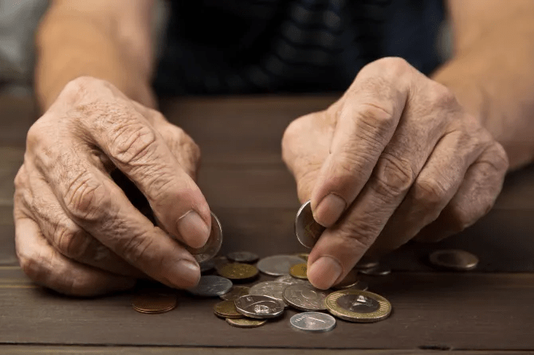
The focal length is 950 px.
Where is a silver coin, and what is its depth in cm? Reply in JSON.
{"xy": [210, 243], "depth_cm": 40.4}
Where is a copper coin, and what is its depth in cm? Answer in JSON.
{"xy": [154, 302], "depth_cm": 38.4}
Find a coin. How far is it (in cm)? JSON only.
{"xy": [358, 306], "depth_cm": 38.1}
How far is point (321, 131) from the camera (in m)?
0.432
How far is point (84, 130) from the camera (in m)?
0.405
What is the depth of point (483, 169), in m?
0.435
